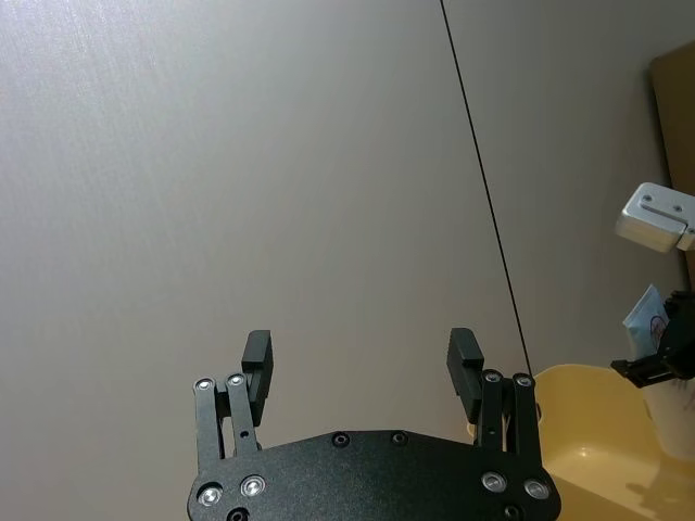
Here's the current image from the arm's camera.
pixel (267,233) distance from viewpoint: 42.2 centimetres
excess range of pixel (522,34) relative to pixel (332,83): 13.7 centimetres
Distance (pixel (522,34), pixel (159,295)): 58.9 centimetres
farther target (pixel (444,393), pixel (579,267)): pixel (579,267)
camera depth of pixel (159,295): 37.4 centimetres
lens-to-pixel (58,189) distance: 34.0 centimetres
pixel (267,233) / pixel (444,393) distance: 29.1 centimetres
